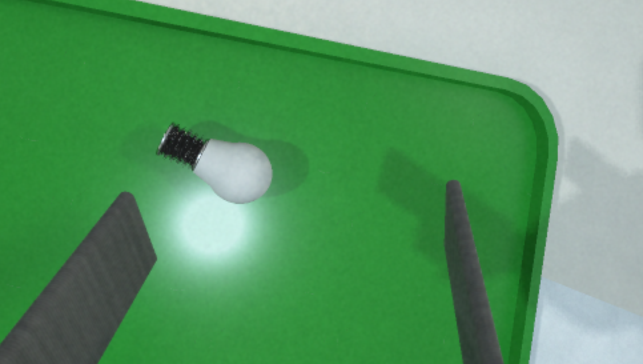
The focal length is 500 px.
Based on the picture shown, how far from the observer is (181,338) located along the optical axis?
0.21m

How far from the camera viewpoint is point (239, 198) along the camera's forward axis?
0.19 metres

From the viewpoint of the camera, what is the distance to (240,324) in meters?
0.22

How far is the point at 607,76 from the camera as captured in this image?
0.804 ft

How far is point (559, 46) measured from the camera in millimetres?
238

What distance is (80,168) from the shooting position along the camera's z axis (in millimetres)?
202

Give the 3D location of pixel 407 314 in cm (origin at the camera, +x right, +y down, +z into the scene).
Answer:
(4.1, 6.2, 23.1)

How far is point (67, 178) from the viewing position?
7.94 inches

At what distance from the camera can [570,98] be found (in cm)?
24.2

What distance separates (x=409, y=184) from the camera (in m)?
0.23
